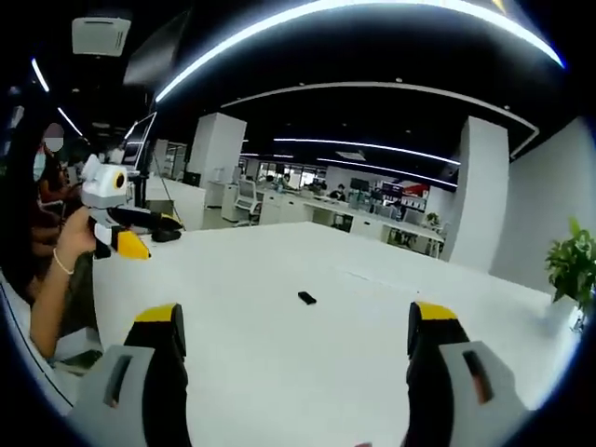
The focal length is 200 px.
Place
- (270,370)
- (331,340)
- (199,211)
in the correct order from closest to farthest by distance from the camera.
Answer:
1. (270,370)
2. (331,340)
3. (199,211)

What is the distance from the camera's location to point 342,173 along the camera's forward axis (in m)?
5.37

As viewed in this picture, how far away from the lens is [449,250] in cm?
211.6

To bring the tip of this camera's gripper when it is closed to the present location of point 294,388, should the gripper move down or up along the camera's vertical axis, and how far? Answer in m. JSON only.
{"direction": "down", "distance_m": 0.133}

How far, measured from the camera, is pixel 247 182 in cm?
336.4

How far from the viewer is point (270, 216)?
3.21m

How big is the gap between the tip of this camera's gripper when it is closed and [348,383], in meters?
0.16

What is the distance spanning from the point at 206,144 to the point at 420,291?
5.17 m

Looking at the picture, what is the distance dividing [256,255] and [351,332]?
349 mm

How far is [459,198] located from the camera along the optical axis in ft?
6.81

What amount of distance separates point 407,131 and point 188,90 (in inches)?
189.66

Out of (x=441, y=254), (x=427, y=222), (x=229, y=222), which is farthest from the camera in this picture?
(x=427, y=222)

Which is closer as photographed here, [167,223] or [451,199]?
[167,223]

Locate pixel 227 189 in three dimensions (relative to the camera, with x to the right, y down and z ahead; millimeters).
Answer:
(-1457, -689, 3874)

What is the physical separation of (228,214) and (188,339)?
393.1cm

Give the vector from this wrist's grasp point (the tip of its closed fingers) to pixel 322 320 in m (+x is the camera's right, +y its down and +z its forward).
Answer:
(0.032, 0.114, 0.180)

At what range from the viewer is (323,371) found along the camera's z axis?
19.6cm

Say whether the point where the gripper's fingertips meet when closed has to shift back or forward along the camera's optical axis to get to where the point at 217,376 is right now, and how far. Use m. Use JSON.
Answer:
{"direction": "forward", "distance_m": 0.029}

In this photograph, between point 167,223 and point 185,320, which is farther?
point 167,223

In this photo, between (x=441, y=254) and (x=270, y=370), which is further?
(x=441, y=254)

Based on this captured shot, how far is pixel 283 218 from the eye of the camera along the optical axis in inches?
121.85

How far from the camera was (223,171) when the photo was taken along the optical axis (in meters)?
4.31

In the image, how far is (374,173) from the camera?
198.69 inches

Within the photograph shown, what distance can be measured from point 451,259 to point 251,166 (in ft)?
17.89

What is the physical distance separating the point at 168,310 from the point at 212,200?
191.31 inches

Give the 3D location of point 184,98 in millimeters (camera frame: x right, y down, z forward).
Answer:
(-2742, -3021, 3480)

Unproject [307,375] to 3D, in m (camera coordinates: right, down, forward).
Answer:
(0.012, 0.187, 0.186)
